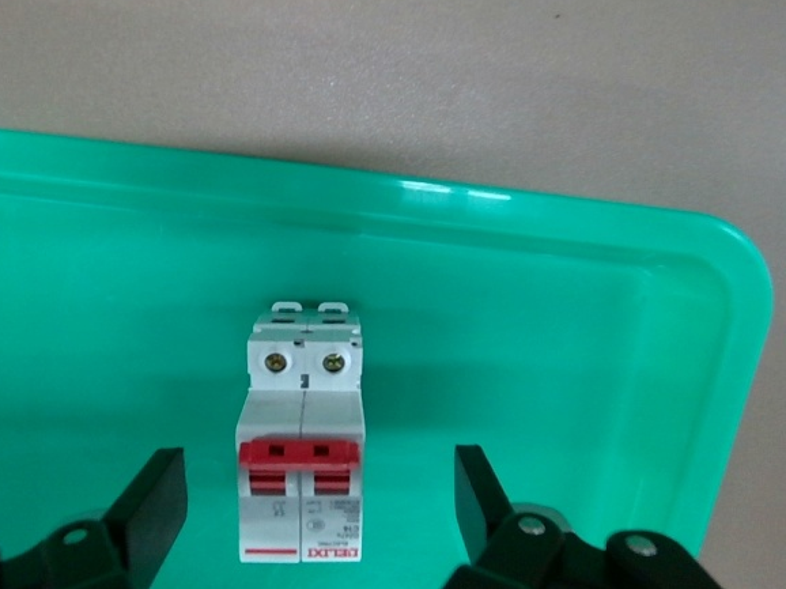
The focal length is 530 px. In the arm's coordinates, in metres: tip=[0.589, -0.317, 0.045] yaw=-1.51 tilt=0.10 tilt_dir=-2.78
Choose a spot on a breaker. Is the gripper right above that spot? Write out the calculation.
Breaker: at (301, 430)
Going straight down, the gripper lands at: (319, 461)
Gap right in the picture ~ -0.004 m
Gap up in the picture ~ 0.021 m
Picture right, in the arm's axes = (cos(yaw), sin(yaw)) = (cos(-1.51), sin(-1.51)) = (0.061, -0.998)
Picture up, in the arm's axes = (-sin(yaw), cos(yaw)) = (0.998, 0.061)
Move = gap right * picture right + gap up * picture up = -0.004 * (0.061, -0.998) + 0.021 * (0.998, 0.061) = (0.021, 0.005) m
New position = tip + move = (0.589, -0.317) + (0.021, 0.005) = (0.610, -0.312) m
Length of the move = sqrt(0.021**2 + 0.005**2) = 0.022 m
Lined up (within 0.02 m)? 0.022 >= 0.02, so no
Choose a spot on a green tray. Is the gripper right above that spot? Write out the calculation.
Green tray: at (578, 336)
Going straight down, the gripper lands at: (319, 461)
Gap right in the picture ~ 0.102 m
Gap up in the picture ~ 0.023 m
Picture right, in the arm's axes = (cos(yaw), sin(yaw)) = (cos(-1.51), sin(-1.51)) = (0.061, -0.998)
Picture up, in the arm's axes = (-sin(yaw), cos(yaw)) = (0.998, 0.061)
Move = gap right * picture right + gap up * picture up = 0.102 * (0.061, -0.998) + 0.023 * (0.998, 0.061) = (0.029, -0.100) m
New position = tip + move = (0.589, -0.317) + (0.029, -0.100) = (0.618, -0.417) m
Length of the move = sqrt(0.029**2 + (-0.100)**2) = 0.104 m
Lined up (within 0.02 m)? 0.104 >= 0.02, so no
